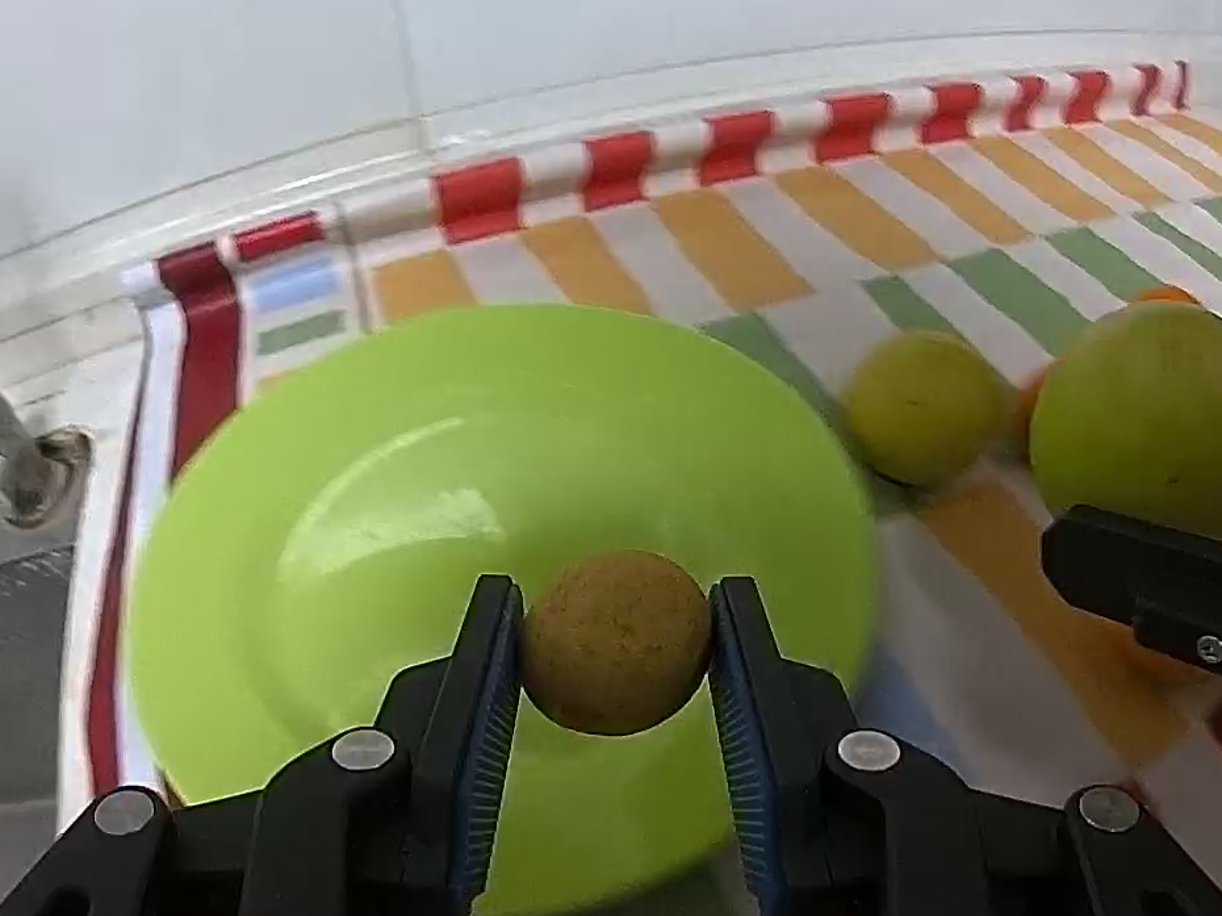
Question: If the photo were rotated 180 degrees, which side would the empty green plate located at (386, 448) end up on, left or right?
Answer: Right.

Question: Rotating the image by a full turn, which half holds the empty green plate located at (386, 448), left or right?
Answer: Left.

